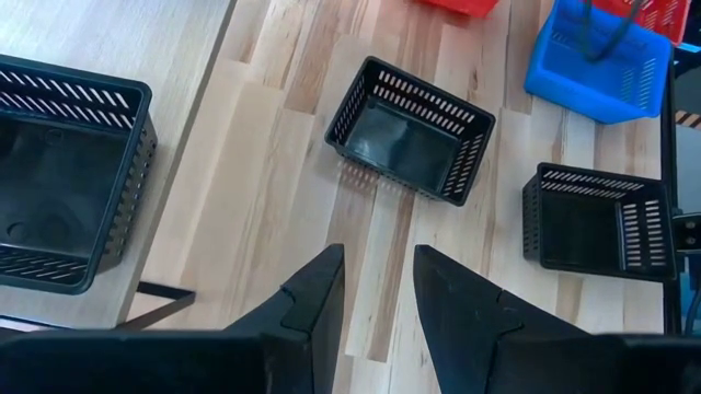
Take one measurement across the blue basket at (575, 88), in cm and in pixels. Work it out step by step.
True size ~ 16.1 cm
Edges: (538, 39), (663, 90)
Size in the image = sqrt((663 - 538)**2 + (90 - 39)**2) = 135 px
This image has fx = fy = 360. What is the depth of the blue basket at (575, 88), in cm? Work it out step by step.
Distance = focal length * true size / size in the image = 360 * 16.1 / 135 = 42.9 cm
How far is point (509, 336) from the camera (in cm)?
5.7
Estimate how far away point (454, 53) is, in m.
0.46
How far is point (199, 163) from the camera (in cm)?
38.7
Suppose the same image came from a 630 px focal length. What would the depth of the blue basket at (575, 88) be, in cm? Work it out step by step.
Distance = focal length * true size / size in the image = 630 * 16.1 / 135 = 75.1 cm
